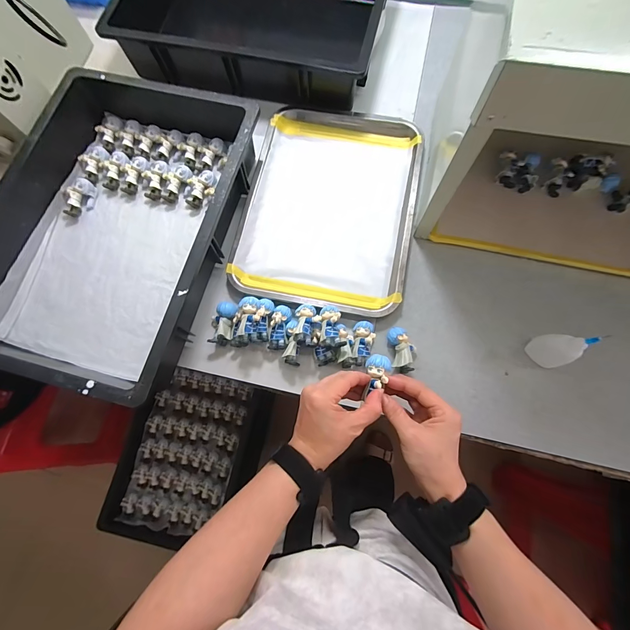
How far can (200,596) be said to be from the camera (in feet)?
0.813

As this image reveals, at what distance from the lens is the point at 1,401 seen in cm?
65.6

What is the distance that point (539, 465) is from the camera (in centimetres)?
107.7

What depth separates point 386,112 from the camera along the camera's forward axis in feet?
1.855

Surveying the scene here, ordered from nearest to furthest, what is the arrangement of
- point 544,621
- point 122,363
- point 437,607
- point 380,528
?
1. point 437,607
2. point 544,621
3. point 380,528
4. point 122,363

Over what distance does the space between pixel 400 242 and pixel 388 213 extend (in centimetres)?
6.2

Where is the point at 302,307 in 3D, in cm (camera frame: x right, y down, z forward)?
(-1.7, -1.1, 45.4)

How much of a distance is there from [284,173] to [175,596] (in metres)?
0.549

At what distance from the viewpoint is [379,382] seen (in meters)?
0.354

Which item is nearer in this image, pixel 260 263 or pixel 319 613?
pixel 319 613

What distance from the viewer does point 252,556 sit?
0.900 ft

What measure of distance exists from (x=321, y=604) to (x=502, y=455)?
1.139 metres

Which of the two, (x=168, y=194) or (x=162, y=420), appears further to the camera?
(x=162, y=420)

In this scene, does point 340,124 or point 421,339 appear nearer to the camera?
point 421,339

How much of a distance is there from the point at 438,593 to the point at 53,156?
768 mm

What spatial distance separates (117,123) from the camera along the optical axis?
55.3 cm

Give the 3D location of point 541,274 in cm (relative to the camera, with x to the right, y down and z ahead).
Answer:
(34.0, -6.0, 48.6)

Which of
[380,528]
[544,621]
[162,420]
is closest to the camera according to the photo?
[544,621]

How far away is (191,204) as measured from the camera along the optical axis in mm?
526

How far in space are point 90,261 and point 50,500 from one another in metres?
1.209

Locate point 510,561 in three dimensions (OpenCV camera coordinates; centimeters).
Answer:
(16.4, 20.6, 27.1)

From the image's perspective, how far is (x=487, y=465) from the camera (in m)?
1.141

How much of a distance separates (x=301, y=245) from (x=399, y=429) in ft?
1.056
